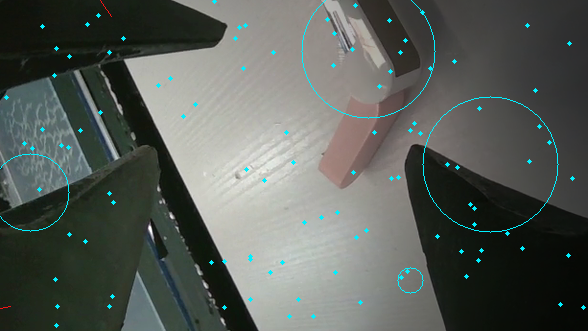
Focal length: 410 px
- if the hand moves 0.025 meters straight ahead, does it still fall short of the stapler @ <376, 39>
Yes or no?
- Yes.
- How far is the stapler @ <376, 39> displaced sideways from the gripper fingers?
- Right by 0.038 meters.
